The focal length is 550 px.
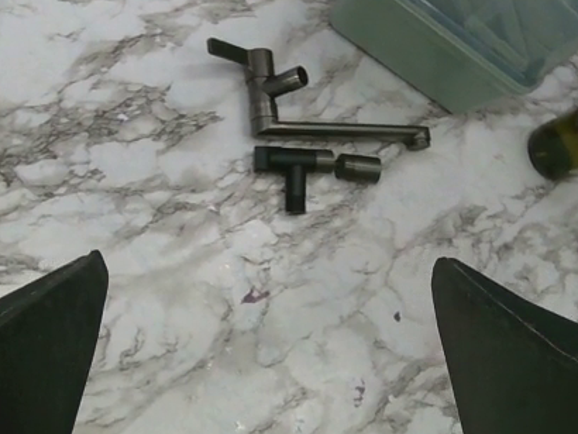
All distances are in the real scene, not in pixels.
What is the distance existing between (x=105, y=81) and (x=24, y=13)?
90 millimetres

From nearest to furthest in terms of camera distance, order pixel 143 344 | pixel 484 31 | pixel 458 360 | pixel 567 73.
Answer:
pixel 458 360, pixel 143 344, pixel 484 31, pixel 567 73

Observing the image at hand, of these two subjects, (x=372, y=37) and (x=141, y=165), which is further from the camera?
(x=372, y=37)

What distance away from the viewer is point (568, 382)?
0.255 feet

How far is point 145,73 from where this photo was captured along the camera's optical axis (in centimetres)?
50.7

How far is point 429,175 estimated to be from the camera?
595mm

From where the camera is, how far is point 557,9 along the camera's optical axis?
1.461ft

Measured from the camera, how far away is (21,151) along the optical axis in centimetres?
45.5

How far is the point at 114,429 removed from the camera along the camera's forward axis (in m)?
0.44

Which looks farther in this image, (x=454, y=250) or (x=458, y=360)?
(x=454, y=250)

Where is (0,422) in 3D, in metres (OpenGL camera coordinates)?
(-0.050, -0.036, -0.097)

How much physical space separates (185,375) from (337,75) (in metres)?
0.33

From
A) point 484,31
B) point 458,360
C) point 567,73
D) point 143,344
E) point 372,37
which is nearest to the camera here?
point 458,360

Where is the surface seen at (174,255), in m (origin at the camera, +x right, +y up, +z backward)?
(-0.100, -0.033, -0.482)

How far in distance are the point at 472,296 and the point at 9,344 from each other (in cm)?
9.1

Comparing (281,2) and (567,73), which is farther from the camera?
(567,73)

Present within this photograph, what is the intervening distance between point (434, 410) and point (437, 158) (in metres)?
0.26

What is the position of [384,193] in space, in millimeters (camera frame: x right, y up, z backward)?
(98, 24, -570)

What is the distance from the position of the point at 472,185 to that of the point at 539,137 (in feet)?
0.35

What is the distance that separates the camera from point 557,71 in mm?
707

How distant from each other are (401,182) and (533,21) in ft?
0.65

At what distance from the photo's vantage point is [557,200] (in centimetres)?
65.4

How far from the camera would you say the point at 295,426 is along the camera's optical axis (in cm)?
48.9
